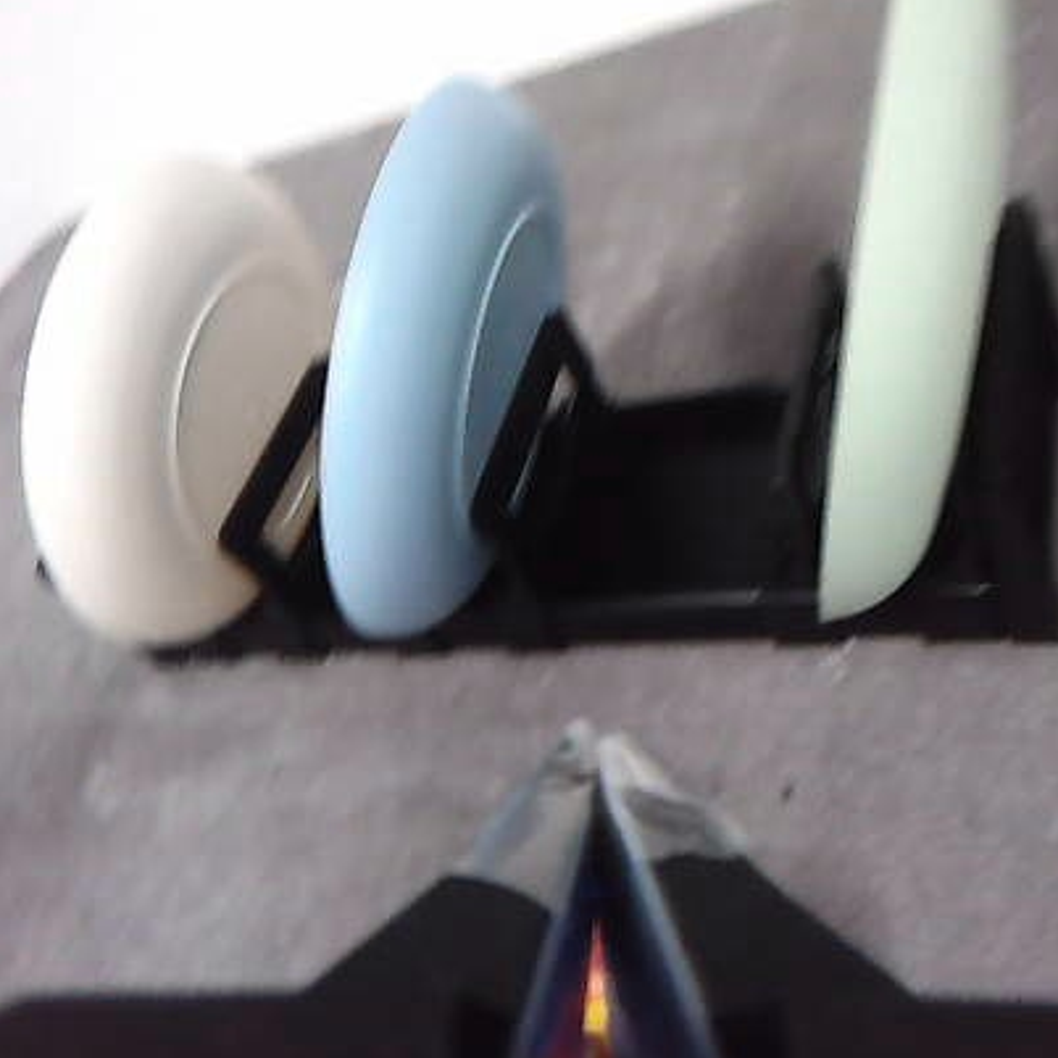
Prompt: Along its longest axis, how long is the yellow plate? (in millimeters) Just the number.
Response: 181

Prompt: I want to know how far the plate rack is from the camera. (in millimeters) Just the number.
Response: 455

